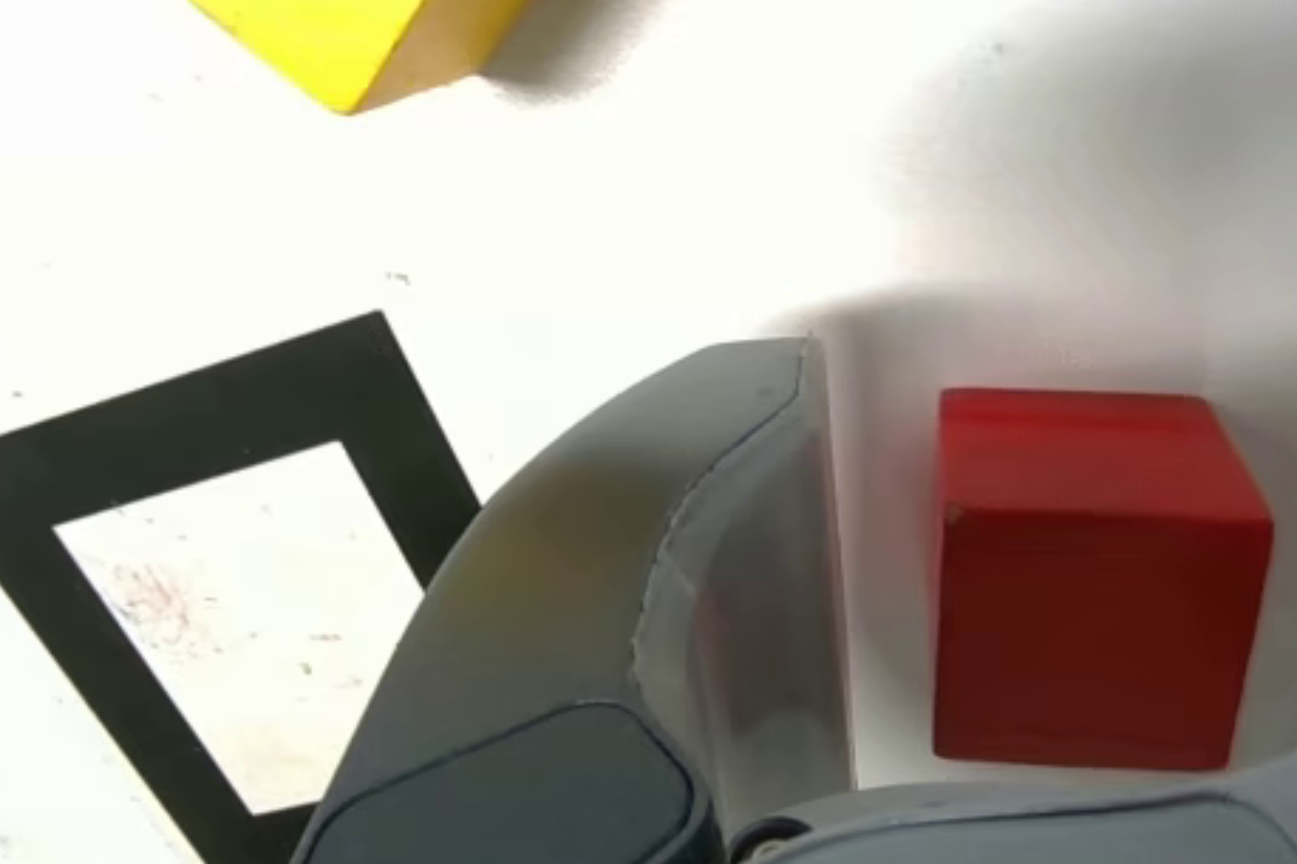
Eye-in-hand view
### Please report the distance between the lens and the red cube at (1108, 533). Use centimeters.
Roughly 13.2cm.

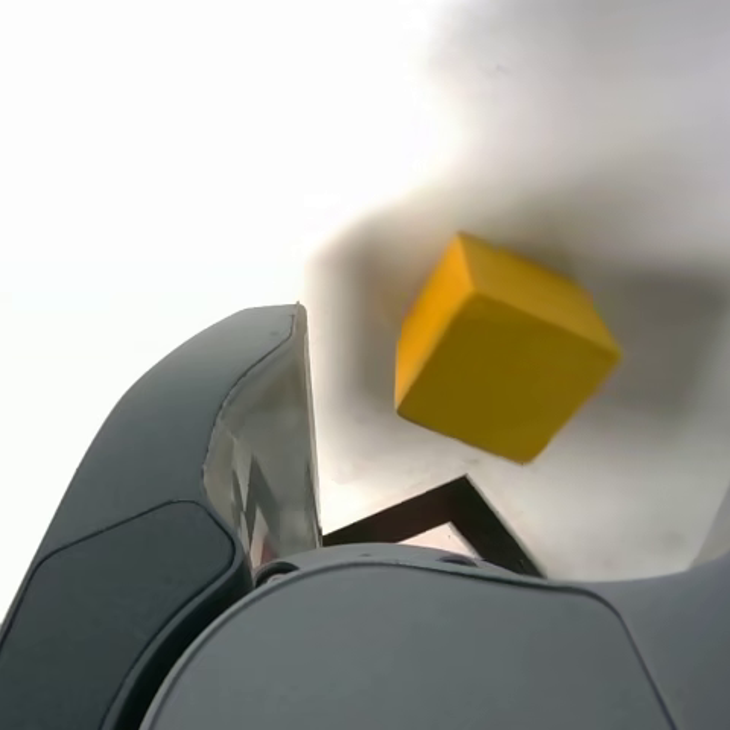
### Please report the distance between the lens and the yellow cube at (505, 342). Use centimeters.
Roughly 14.0cm.

